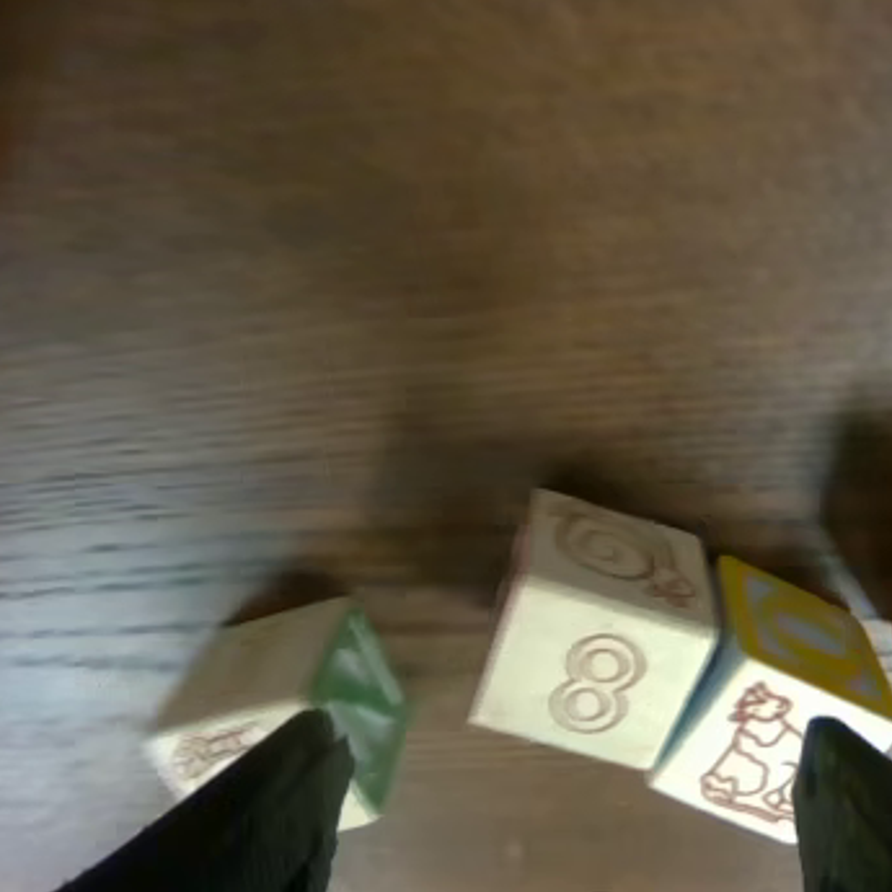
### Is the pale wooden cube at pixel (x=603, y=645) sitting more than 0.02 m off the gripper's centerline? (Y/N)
N

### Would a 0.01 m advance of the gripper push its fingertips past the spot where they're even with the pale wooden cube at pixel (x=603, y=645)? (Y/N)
N

